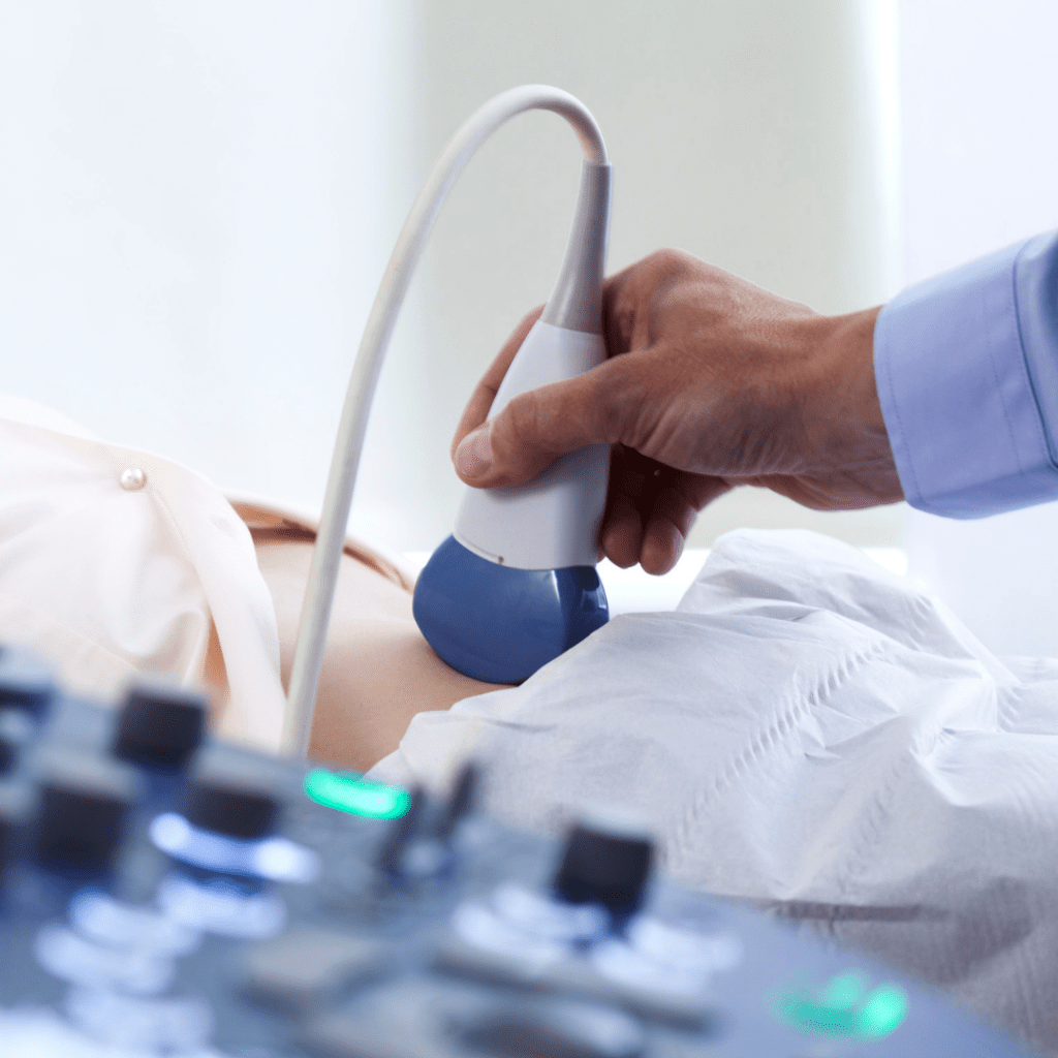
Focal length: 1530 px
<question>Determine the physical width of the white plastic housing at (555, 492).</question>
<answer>About 0.045 m.</answer>
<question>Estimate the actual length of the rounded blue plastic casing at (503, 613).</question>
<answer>About 0.065 m.</answer>
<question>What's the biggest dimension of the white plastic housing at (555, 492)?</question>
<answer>About 0.080 m.</answer>
